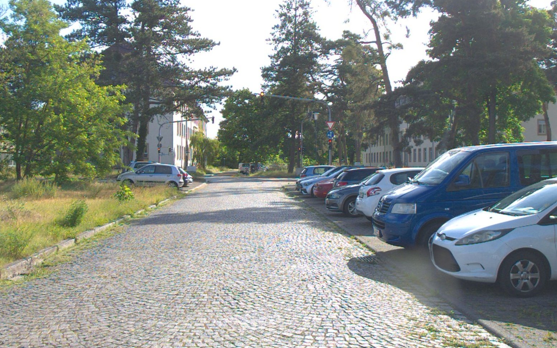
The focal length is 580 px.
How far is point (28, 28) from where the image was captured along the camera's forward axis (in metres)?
28.6

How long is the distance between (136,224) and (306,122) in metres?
59.2

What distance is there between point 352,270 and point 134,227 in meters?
7.27

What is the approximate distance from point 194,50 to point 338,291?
49228mm

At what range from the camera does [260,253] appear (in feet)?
33.9

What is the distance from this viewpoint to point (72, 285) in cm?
753

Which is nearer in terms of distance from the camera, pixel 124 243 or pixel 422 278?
pixel 422 278

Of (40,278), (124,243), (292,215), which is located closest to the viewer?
(40,278)

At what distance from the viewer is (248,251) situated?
34.2 ft

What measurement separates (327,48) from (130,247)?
64756 mm

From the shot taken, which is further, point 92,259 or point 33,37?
point 33,37

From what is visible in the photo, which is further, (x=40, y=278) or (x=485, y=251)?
(x=40, y=278)

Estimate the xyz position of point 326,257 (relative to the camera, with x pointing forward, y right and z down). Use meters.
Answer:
(10.05, 0.82, 1.38)

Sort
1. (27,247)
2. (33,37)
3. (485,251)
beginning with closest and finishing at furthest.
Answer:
1. (485,251)
2. (27,247)
3. (33,37)

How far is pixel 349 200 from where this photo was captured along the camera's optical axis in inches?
717

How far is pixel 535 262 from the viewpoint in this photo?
7.39 metres

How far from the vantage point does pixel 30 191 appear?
76.6 feet

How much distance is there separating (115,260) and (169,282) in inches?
91.5

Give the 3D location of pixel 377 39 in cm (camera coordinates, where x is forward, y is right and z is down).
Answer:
(5224, 893, -1159)

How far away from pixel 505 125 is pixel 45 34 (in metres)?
34.5

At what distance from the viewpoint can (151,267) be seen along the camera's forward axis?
28.6ft

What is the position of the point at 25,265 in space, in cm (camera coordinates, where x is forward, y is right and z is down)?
(915, -405, 140)

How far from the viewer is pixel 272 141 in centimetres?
7857
